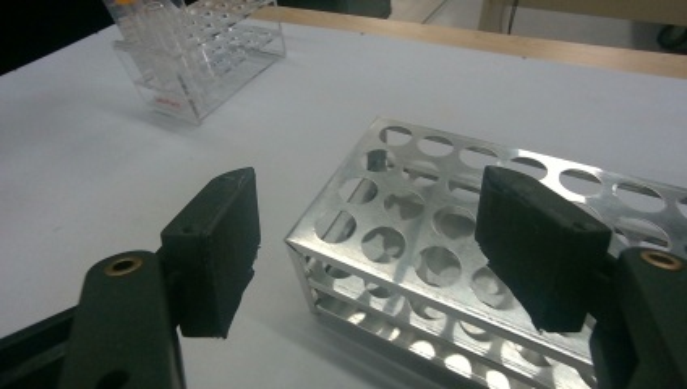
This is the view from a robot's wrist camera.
[request] Distance between the surface at (533, 52) and the surface at (316, 78) please
I need it in centimeters. Roughly is fine. Number only.
[reply] 28
[request] Based on this photo, what's the distance between the surface at (569, 149) and the surface at (227, 135) in centimeters? Roughly is fine. Number only.
[reply] 30
[request] closest to cam between the surface at (569, 149) and the surface at (657, 70)?
[reply] surface at (569, 149)
